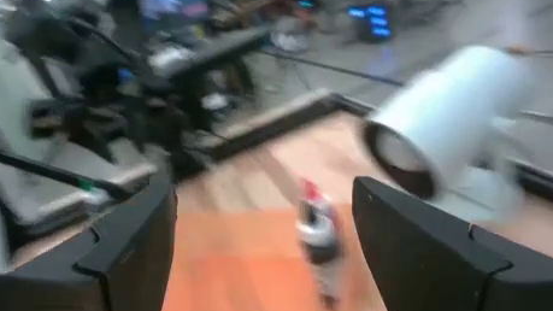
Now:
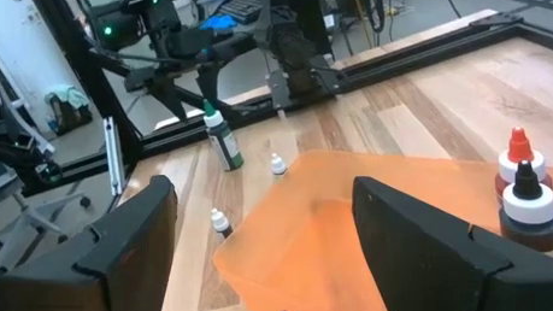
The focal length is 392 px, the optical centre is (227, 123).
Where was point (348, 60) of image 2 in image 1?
[220, 135]
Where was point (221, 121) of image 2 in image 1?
[105, 198]
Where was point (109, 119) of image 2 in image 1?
out of view
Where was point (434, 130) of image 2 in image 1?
[282, 188]
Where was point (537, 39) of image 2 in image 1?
[353, 111]
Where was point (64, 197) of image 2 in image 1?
out of view
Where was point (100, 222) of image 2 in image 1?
on the gripper
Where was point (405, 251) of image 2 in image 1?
on the gripper
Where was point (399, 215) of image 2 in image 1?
on the gripper
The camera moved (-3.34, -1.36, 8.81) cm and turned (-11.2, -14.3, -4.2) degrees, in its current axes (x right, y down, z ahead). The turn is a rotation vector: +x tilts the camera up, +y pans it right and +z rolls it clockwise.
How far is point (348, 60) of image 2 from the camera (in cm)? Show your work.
In image 1: (220, 135)
Lens distortion: small
Corrected for the turn = (220, 135) rotated by (11.2, 14.3, 4.2) degrees = (322, 60)
Shift in x = 322 - 348 = -26 px
Pixels from centre = 322 - 227 = 95 px
Depth = (focal length * move right - pixels from centre * move ahead) / shift = (392 * (-3.34) - 95 * 8.81) / (-26) = (-1309.28 - 836.95) / (-26) = -2146.23 / (-26) = 82.5 cm
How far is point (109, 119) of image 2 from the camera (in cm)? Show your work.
In image 1: out of view, so can't triangulate
Depth: about 75.0 cm
